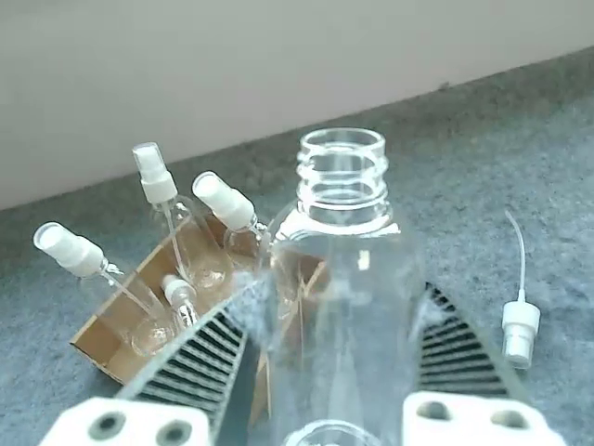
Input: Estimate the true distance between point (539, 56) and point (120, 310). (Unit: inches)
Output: 20.8
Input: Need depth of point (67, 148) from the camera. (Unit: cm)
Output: 50.6
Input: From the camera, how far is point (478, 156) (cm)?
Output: 41.5
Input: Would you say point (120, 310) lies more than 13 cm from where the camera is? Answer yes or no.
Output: Yes
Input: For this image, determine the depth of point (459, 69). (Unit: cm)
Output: 51.7
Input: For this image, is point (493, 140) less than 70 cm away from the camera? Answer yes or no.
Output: Yes
